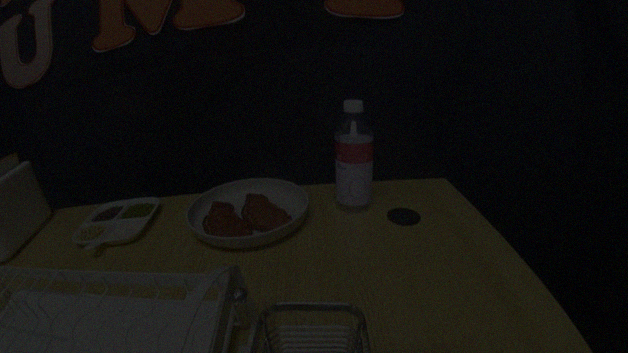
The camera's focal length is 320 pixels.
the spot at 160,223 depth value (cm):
51
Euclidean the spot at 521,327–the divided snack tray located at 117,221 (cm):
62
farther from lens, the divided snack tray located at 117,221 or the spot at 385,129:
spot at 385,129
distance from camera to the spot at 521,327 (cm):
24
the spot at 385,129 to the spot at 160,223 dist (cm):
47
